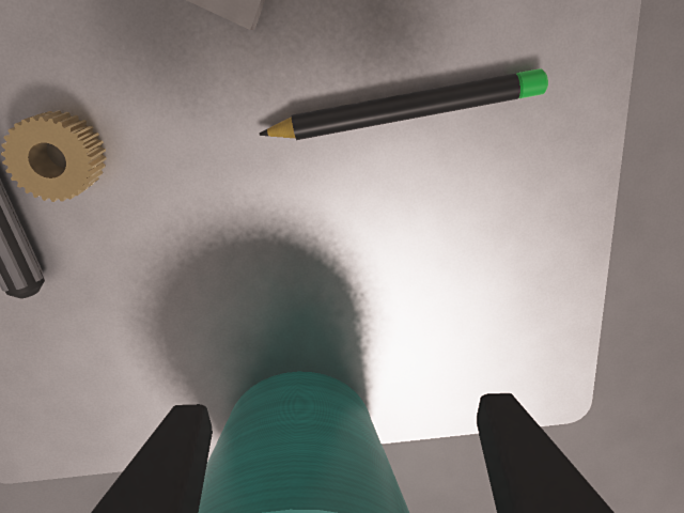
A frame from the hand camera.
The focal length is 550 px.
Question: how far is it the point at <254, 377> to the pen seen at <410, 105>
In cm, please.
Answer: 13

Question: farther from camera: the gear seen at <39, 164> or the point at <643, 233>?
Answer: point at <643, 233>

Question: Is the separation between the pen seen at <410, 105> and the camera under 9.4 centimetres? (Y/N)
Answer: N

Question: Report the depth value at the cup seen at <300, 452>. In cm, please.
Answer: 18

